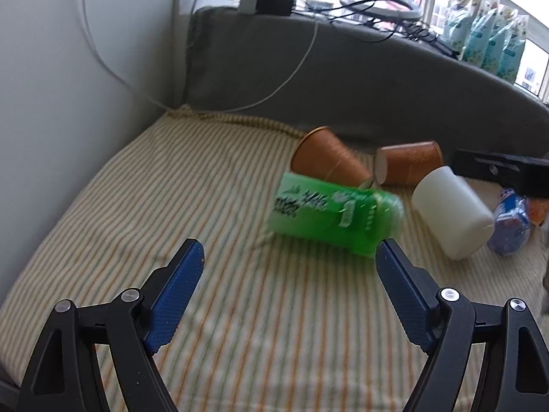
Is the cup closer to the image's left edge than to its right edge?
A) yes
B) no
B)
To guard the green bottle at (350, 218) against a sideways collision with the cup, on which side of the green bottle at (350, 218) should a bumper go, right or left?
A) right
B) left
A)
